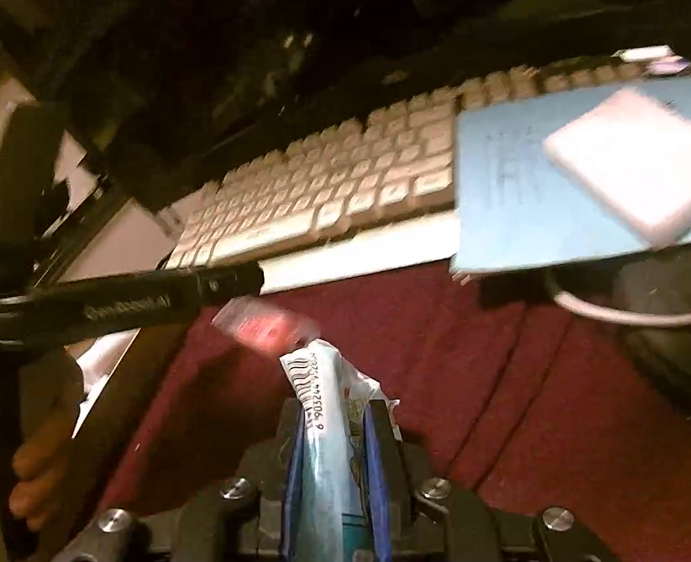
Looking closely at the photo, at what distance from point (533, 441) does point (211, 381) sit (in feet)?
0.652

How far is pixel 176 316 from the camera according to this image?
143mm

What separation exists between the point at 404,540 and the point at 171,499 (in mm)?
180

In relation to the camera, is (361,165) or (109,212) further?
(109,212)

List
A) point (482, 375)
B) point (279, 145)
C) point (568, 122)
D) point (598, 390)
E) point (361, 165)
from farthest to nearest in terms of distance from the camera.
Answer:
1. point (279, 145)
2. point (361, 165)
3. point (568, 122)
4. point (482, 375)
5. point (598, 390)

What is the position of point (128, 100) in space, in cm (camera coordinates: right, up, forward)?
(-22.1, 19.0, 34.4)

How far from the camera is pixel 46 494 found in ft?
0.418

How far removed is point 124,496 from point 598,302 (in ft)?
0.950

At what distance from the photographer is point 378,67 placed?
284 mm

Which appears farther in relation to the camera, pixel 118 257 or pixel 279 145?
pixel 118 257

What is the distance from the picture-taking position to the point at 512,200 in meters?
0.181

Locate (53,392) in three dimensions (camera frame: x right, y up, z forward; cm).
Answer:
(-12.7, -4.7, 13.8)

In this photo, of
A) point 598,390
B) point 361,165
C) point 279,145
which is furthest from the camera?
point 279,145

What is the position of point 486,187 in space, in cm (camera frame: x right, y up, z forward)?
(7.2, 4.8, 19.4)

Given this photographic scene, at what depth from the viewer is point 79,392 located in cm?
15.0

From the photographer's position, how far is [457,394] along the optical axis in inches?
6.24

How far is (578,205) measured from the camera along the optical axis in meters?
0.159

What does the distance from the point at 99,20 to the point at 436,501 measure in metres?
0.438

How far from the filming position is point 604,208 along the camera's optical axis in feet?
0.495

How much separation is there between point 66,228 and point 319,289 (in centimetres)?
123.7

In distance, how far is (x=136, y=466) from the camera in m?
0.223

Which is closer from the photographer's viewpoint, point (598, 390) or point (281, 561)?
point (281, 561)

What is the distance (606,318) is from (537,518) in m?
0.097
